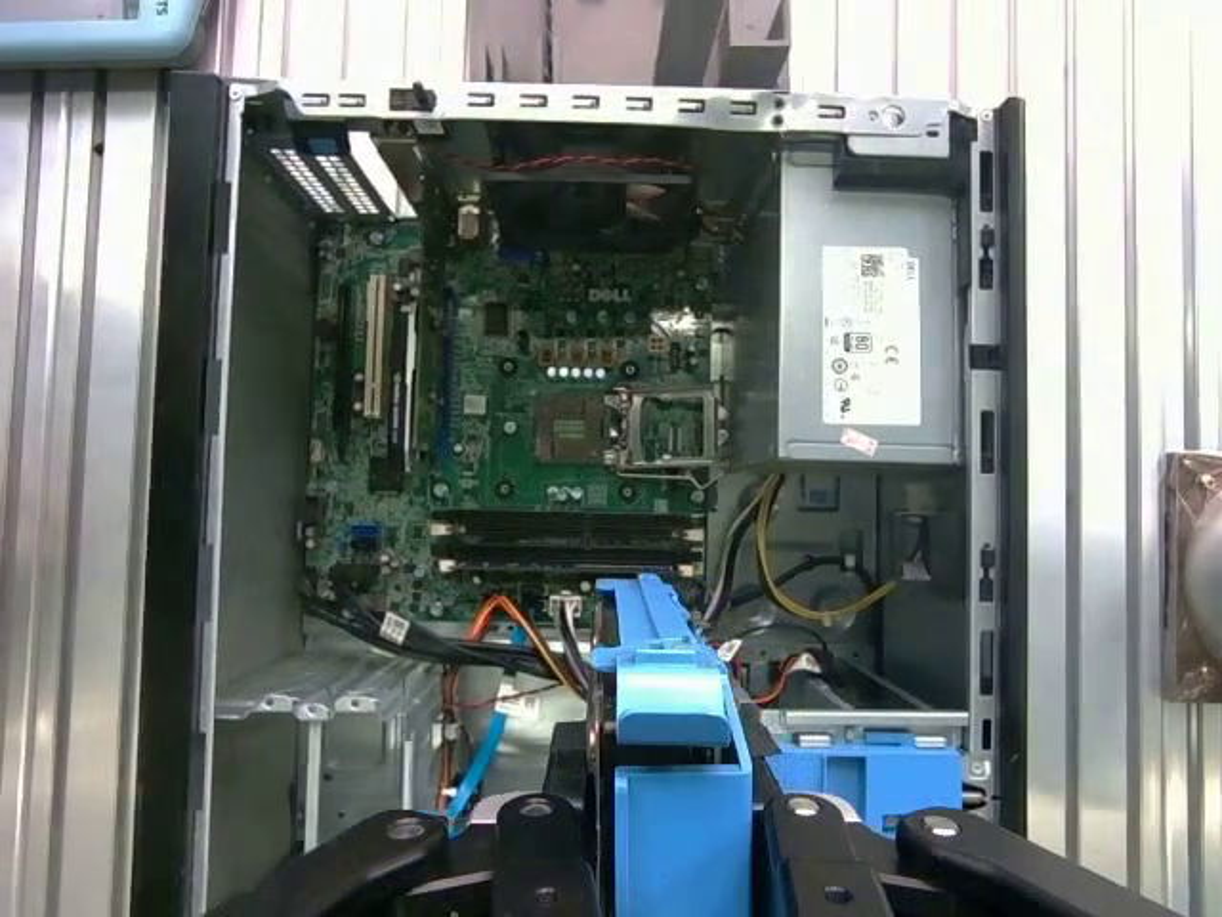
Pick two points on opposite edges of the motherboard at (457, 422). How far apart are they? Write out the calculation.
Actual size ≈ 24.5 cm
Edges: (314, 413), (720, 440)
Size in pixels = √((720 − 314)² + (440 − 413)²) = 407 px
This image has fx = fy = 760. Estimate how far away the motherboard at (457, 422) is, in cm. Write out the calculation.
Distance = focal length × actual size / size in pixels = 760 × 24.5 / 407 = 45.7 cm
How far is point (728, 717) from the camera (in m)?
0.12
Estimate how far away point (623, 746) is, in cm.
12.5
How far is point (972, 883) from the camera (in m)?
0.10
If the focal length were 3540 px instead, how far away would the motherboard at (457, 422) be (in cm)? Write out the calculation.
Distance = focal length × actual size / size in pixels = 3540 × 24.5 / 407 = 213.1 cm
